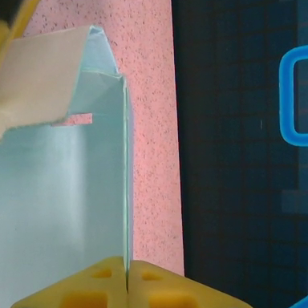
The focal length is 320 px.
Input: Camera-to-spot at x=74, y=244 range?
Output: 13.5 centimeters.
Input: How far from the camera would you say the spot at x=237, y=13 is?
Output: Around 46.3 centimeters.
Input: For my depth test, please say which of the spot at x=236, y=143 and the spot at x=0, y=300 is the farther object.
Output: That would be the spot at x=236, y=143.
